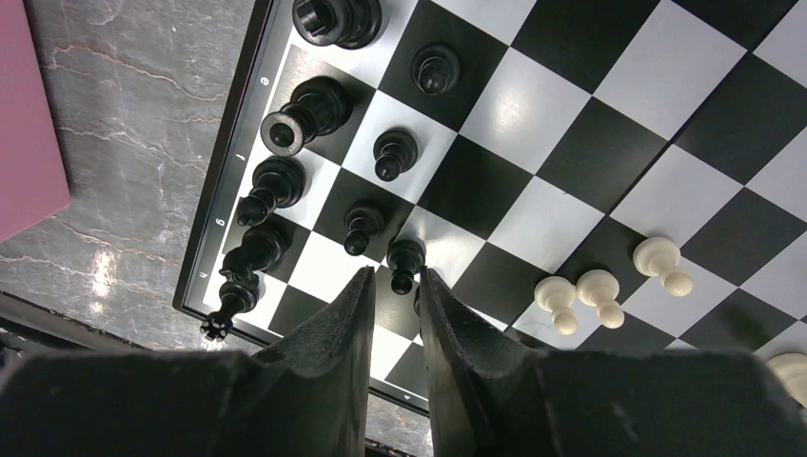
**If the black pawn at (396, 152) were knocked directly away from the white pawn at (657, 254), would it slide toward the left or right edge of the picture?
Options: left | right**
left

**Viewed upside down, would the white pawn at (657, 254) look lower in the photo than the black pawn at (396, 152)?
Options: yes | no**
no

**If crop_x is updated from the black pawn at (396, 152)'s center x to the white pawn at (657, 254)'s center x, does the crop move toward the right or left?
Options: left | right**
right

